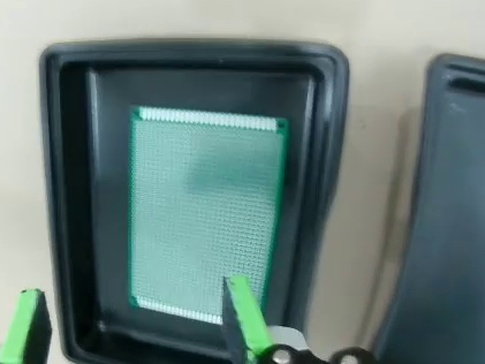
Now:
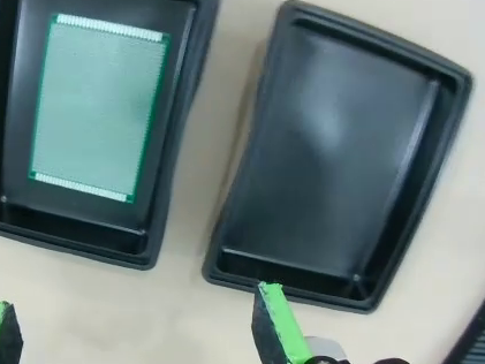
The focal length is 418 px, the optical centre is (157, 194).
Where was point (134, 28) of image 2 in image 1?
[239, 116]
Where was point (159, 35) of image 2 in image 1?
[273, 121]
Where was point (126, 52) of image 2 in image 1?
[233, 148]
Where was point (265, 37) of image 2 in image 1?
[415, 107]
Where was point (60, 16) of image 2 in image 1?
[142, 111]
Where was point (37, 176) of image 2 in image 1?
[139, 302]
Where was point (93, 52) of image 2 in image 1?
[191, 151]
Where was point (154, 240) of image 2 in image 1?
out of view
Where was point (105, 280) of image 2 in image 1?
out of view
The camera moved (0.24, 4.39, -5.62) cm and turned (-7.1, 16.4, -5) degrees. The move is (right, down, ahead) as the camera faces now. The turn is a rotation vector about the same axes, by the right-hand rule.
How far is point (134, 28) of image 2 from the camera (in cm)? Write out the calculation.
In image 1: (239, 116)
Lens distortion: too large to triangulate
Depth by eye ≈ 24.8 cm
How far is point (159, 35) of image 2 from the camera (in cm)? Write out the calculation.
In image 1: (273, 121)
Lens distortion: too large to triangulate
Depth by eye ≈ 24.8 cm
